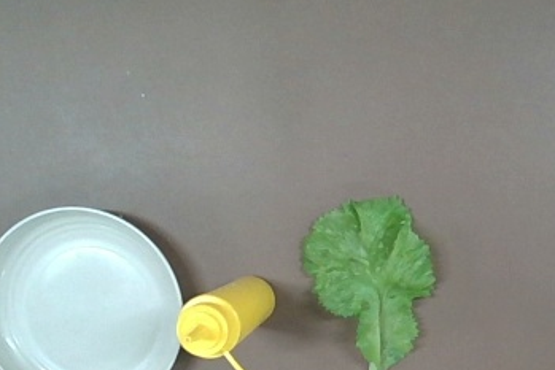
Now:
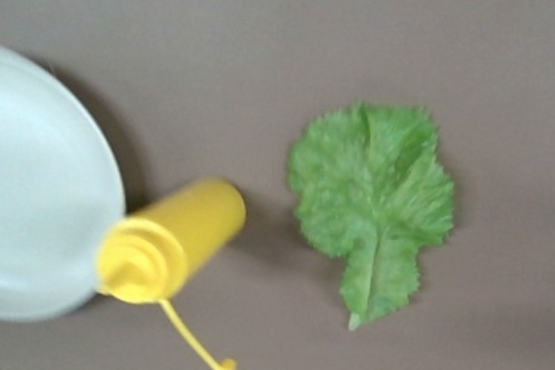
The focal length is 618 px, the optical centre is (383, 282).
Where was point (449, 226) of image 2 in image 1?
[432, 279]
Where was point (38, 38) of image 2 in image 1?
[110, 196]
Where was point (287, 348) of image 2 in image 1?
out of view
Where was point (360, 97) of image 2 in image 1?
[348, 197]
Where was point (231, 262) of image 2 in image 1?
[268, 340]
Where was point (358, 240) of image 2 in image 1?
[364, 302]
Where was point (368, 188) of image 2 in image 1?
[365, 262]
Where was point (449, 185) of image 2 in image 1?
[425, 246]
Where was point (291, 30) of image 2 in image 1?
[292, 159]
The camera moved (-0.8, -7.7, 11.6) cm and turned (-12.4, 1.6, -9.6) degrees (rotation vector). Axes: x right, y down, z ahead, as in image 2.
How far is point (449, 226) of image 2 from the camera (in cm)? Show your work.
In image 1: (432, 279)
Lens distortion: small
With the camera's turn undone = (432, 279) rotated by (12.4, -1.6, 9.6) degrees = (427, 151)
Disparity in y = 151 − 226 = -75 px
Pixels from centre = 151 − 282 = -131 px
Depth = (focal length × move down − pixels from centre × move ahead) ÷ disparity = (618 × (-7.7) − (-131) × 11.6) ÷ (-75) = (-4758.6 − (-1519.6)) ÷ (-75) = -3239 ÷ (-75) = 43.2 cm
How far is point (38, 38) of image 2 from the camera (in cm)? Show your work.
In image 1: (110, 196)
Lens distortion: small
With the camera's turn undone = (110, 196) rotated by (12.4, -1.6, 9.6) degrees = (102, 1)
Disparity in x = 102 − 38 = 64 px
Pixels from centre = 102 − 383 = -281 px
Depth = (focal length × move right − pixels from centre × move ahead) ÷ disparity = (618 × (-0.8) − (-281) × 11.6) ÷ 64 = (-494.4 − (-3259.6)) ÷ 64 = 2765.2 ÷ 64 = 43.2 cm
